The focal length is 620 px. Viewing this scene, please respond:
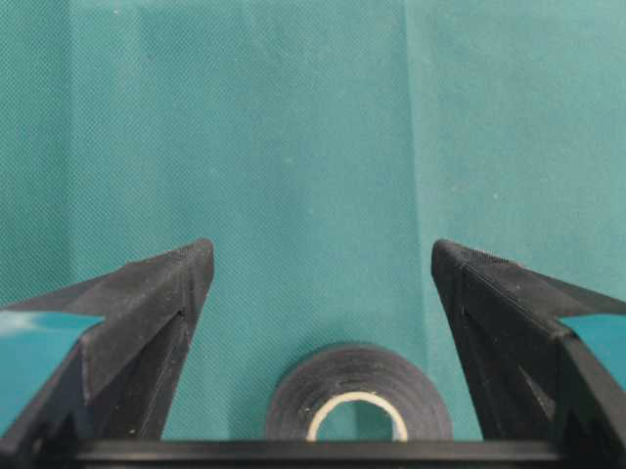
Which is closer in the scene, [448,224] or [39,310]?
[39,310]

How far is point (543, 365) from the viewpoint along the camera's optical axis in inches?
4.04

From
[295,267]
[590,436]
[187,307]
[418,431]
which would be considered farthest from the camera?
[295,267]

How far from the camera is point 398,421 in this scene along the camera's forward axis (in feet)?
0.747

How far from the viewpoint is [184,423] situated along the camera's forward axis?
242mm

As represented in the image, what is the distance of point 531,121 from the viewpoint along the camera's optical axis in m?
0.256

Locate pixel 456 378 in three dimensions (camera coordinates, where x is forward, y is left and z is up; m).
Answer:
(0.247, -0.061, -0.059)

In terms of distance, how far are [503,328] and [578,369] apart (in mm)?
28

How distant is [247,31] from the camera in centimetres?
25.6

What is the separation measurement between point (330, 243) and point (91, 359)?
0.163 m

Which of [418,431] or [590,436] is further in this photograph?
[418,431]

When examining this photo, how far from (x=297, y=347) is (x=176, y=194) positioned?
0.078 metres

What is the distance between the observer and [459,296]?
0.144 meters

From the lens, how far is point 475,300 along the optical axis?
0.133 meters

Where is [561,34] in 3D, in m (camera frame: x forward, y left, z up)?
(0.259, -0.108, 0.082)

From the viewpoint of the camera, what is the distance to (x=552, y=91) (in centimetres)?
25.7

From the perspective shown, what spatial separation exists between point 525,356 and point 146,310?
2.72 inches

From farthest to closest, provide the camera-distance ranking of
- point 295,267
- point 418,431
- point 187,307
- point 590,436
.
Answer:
point 295,267 → point 418,431 → point 187,307 → point 590,436

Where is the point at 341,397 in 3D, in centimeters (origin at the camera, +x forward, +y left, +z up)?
(22.8, -1.4, -6.1)

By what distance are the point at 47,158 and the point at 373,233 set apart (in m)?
0.134

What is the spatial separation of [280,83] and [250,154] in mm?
32

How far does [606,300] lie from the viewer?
0.112 m

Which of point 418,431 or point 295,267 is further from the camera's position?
point 295,267
